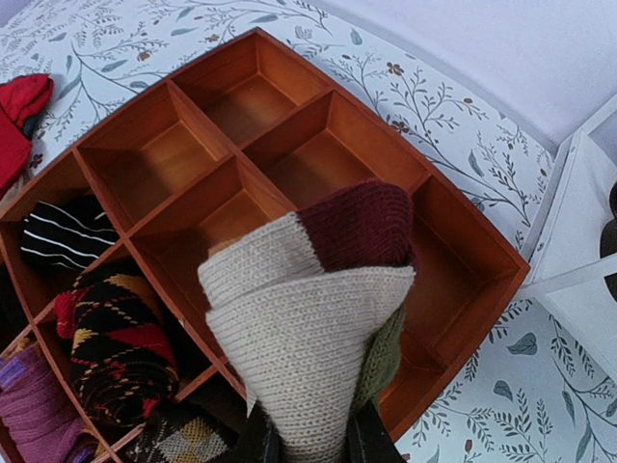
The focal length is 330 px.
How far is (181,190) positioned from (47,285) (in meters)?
0.133

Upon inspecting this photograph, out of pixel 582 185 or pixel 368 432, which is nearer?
pixel 368 432

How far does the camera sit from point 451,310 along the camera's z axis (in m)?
0.210

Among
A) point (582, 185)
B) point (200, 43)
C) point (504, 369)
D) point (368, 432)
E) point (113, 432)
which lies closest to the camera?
point (368, 432)

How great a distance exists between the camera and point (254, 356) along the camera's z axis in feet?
0.236

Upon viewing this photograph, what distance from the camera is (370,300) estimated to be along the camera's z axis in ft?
0.263

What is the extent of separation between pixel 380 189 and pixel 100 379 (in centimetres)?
13.9

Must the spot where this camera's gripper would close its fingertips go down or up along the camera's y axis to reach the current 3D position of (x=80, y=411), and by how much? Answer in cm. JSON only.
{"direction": "down", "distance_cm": 4.6}

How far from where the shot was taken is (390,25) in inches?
12.77

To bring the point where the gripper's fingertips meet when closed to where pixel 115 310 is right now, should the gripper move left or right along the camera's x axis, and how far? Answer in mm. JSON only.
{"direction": "left", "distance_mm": 99}

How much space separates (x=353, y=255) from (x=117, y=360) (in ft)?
0.386

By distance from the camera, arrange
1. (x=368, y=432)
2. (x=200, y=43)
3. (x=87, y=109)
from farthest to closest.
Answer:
(x=200, y=43), (x=87, y=109), (x=368, y=432)

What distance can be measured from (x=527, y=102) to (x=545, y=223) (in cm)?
15.1

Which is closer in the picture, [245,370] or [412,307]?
[245,370]

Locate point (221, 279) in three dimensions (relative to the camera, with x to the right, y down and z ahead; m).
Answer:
(-0.022, 0.013, 0.080)

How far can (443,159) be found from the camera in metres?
0.257

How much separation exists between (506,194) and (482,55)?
6.39 inches

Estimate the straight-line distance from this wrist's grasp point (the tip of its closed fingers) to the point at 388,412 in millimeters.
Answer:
97

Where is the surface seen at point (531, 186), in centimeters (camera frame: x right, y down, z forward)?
(20.7, -4.0, 25.8)

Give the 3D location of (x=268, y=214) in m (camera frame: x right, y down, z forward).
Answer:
(-0.028, -0.010, 0.223)

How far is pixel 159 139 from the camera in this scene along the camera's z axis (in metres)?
0.239

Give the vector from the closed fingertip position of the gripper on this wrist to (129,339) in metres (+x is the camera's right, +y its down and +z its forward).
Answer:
(-0.089, 0.001, 0.044)

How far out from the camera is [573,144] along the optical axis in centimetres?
24.9

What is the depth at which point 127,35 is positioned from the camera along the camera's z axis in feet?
0.951

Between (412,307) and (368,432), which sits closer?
(368,432)

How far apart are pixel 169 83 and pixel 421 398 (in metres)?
0.254

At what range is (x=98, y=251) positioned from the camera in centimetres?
17.5
